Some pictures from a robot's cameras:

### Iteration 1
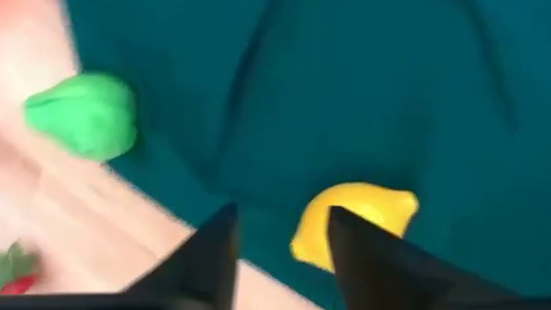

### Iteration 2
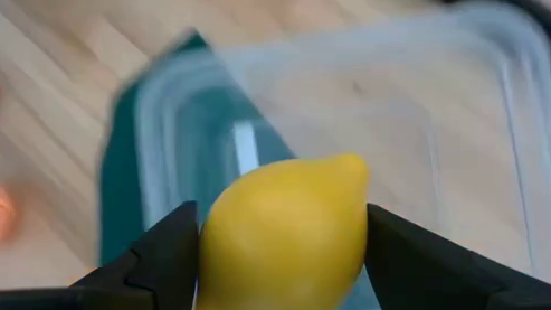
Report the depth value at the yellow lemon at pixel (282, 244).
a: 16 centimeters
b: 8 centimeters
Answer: b
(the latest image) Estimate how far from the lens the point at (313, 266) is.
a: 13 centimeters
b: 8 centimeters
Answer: b
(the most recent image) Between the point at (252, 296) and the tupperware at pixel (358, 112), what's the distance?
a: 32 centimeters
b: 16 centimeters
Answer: b
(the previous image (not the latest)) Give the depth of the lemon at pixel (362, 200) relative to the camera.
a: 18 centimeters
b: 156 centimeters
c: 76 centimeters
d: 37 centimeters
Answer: a
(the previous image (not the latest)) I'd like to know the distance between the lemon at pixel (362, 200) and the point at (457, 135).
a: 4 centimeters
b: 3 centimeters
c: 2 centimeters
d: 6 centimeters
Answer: d
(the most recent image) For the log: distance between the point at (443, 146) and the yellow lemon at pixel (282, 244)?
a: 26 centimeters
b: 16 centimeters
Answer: b
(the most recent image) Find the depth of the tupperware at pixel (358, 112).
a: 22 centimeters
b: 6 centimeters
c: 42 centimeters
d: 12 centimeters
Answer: a
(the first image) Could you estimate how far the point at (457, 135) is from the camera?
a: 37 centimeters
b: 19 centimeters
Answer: b
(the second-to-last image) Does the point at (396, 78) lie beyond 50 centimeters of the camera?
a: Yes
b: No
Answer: b
